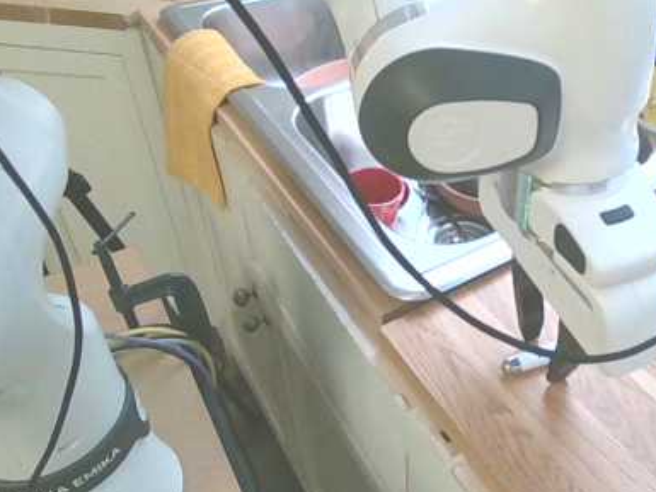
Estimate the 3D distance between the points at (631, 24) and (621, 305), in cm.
16.4
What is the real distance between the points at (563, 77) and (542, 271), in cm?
17.6
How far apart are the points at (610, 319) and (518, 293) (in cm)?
16.3
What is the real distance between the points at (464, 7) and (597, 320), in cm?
21.0
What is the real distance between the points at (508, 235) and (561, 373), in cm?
11.2
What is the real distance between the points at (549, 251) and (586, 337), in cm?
6.5
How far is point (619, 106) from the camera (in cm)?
38.1
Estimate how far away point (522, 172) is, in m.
0.424
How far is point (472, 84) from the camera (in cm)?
34.2
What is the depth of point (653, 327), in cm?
41.8
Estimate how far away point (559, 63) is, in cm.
36.1
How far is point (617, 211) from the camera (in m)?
0.411
